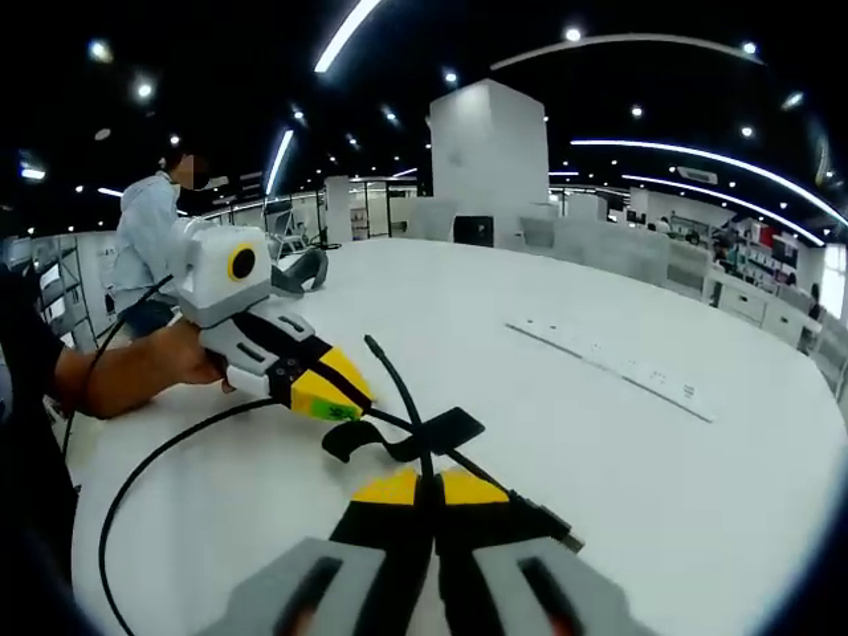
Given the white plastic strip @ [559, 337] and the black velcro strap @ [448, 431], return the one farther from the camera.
That would be the white plastic strip.

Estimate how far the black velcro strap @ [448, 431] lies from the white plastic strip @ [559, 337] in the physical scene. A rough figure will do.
My estimate is 9 inches.

